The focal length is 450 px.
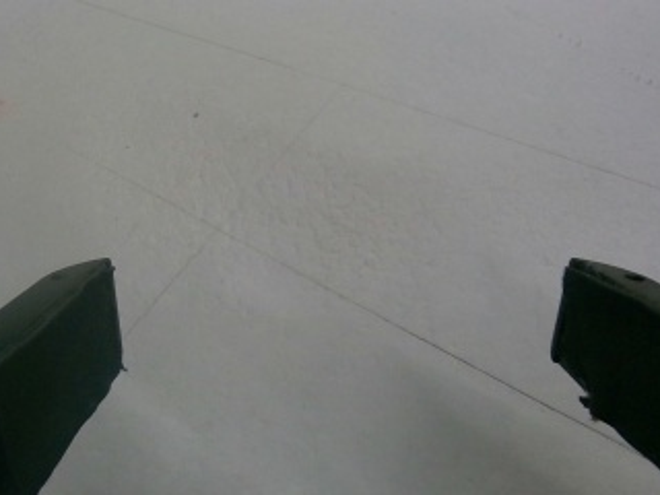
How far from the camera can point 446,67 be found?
0.212m

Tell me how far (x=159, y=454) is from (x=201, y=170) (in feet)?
0.362

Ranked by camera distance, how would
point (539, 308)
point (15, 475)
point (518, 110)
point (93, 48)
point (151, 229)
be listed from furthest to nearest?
point (93, 48) > point (518, 110) > point (151, 229) > point (539, 308) > point (15, 475)

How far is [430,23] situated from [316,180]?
11.4cm

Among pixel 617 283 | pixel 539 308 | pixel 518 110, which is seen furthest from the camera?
pixel 518 110

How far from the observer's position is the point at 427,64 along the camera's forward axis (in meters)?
0.213

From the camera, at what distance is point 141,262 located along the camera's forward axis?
16.3cm

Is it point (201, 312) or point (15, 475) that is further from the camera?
point (201, 312)

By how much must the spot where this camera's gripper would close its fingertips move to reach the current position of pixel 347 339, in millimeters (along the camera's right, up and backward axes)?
(6, -23, -32)

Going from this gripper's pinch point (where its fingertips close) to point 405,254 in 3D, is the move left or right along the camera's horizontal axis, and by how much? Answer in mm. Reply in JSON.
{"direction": "right", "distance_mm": 26}

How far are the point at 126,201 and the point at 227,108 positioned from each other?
0.064 meters

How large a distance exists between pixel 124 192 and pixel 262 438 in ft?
0.379

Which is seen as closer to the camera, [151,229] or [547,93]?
[151,229]

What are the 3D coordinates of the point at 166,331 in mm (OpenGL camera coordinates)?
(-56, -29, -149)

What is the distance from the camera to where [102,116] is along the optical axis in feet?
0.682

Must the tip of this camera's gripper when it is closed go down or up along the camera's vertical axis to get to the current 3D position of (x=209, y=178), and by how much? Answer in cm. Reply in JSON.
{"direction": "up", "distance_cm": 3.5}

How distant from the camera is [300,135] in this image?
0.194 m

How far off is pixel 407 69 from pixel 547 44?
0.217 feet

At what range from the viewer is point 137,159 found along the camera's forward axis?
0.191 metres

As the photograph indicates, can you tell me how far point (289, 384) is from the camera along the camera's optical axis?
138 millimetres

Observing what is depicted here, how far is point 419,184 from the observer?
176 millimetres

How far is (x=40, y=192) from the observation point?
0.605ft

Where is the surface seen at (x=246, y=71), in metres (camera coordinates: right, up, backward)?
(-0.042, 0.087, -0.219)

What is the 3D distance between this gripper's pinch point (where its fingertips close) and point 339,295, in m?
0.041

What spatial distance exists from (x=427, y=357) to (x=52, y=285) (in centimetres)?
10.6

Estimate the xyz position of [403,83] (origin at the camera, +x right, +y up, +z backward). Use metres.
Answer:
(0.033, 0.075, -0.207)

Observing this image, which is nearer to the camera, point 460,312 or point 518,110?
point 460,312
